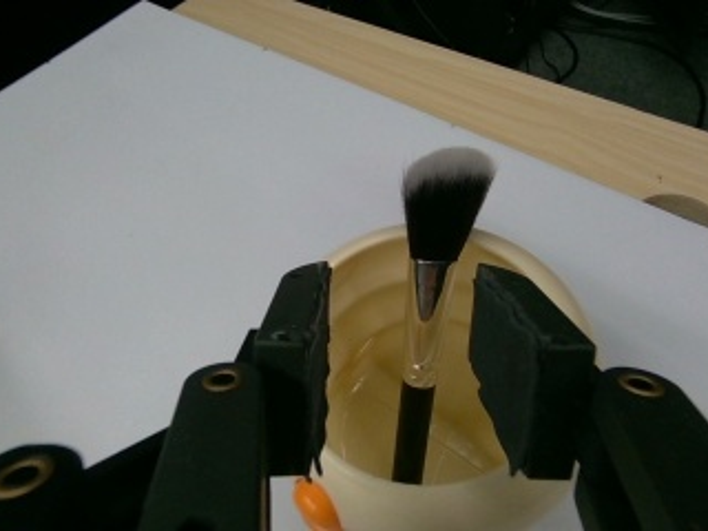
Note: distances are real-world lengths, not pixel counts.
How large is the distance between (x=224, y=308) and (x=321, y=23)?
328 millimetres

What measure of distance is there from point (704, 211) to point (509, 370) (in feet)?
0.893

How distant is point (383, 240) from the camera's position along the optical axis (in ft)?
0.530

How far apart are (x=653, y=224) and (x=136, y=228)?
31.7 centimetres

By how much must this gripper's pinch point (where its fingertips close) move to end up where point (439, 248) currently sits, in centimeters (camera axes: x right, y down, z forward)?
(1.7, -1.2, 3.3)

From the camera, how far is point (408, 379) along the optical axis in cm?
16.4

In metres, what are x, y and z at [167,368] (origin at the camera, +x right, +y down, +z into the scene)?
(-0.102, 0.056, 0.261)

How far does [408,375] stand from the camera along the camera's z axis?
0.538ft

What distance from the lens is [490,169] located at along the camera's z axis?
5.45 inches

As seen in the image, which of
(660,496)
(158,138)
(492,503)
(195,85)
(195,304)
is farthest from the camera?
(195,85)

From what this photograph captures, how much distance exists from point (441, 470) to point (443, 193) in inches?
5.02

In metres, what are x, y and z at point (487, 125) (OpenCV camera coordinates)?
(0.098, -0.103, 0.350)

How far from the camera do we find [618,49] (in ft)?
4.310

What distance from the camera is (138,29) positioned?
19.04 inches

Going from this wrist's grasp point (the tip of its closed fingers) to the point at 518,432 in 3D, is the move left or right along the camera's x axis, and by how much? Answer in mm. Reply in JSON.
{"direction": "right", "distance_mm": 18}

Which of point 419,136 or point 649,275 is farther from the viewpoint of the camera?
point 419,136

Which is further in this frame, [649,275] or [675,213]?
[675,213]

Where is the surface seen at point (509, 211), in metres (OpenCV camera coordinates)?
(0.091, -0.032, 0.281)

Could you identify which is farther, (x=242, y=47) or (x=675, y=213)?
(x=242, y=47)

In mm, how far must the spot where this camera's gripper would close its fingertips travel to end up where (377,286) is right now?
72

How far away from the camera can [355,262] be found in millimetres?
165

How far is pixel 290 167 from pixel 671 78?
1293 mm

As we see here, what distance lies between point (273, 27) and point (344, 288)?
0.401 metres

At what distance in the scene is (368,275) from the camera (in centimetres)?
17.5

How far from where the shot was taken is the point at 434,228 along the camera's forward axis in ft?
0.467

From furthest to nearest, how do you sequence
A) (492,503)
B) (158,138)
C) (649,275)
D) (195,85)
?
(195,85) > (158,138) > (649,275) > (492,503)

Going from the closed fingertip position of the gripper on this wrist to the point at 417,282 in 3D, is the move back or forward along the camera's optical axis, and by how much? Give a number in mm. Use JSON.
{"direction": "forward", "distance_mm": 39}
